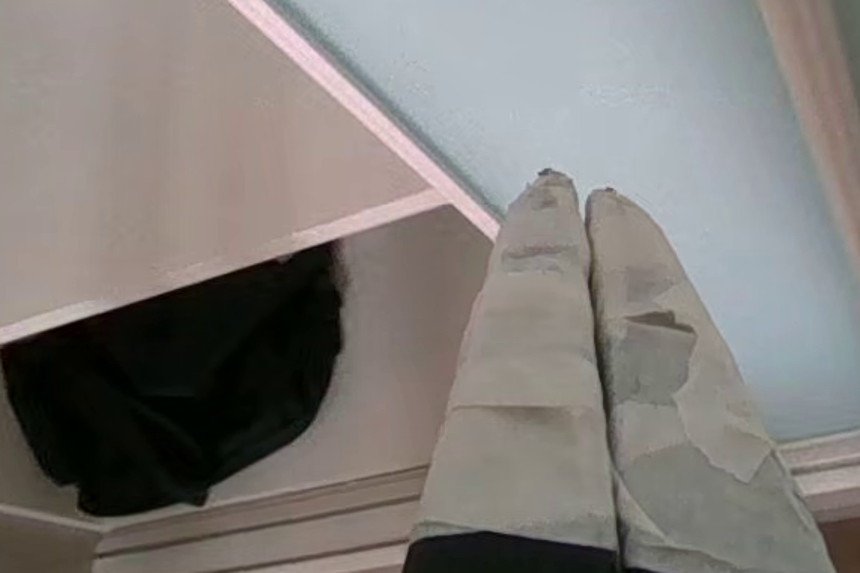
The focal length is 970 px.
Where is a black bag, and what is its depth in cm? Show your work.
Location: (166, 390)
Edge pixels: (32, 446), (340, 348)
Span in pixels = √((340 - 32)² + (446 - 348)²) = 323 px
Actual span ≈ 35.0 cm
Depth = focal length × actual span / span in pixels = 970 × 35.0 / 323 = 105.1 cm
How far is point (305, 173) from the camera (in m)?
0.569
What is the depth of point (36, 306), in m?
0.627
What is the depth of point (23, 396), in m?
1.044
